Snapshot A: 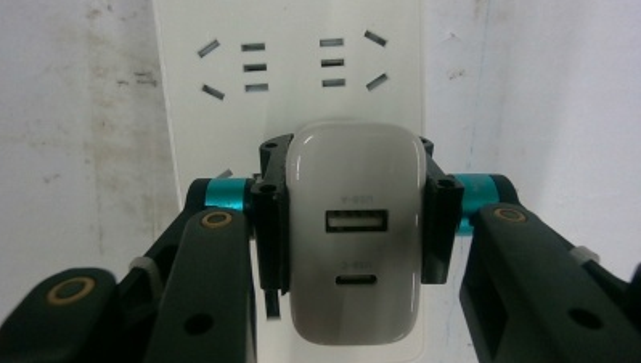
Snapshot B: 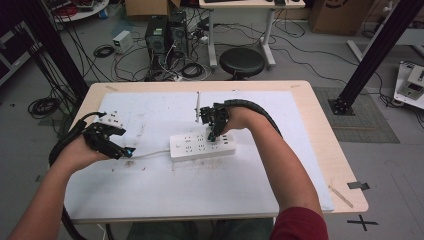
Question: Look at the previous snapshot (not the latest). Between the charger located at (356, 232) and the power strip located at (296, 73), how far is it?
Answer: 5.4 cm

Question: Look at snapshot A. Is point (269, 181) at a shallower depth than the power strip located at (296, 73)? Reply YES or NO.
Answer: YES

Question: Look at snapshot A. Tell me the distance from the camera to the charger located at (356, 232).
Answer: 9.3 cm

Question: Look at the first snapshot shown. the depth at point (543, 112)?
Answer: 14.8 cm

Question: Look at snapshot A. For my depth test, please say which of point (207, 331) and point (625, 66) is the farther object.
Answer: point (625, 66)

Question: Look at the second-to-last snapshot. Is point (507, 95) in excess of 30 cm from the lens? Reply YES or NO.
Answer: NO

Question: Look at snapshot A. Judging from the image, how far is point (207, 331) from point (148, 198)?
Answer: 11.1 cm

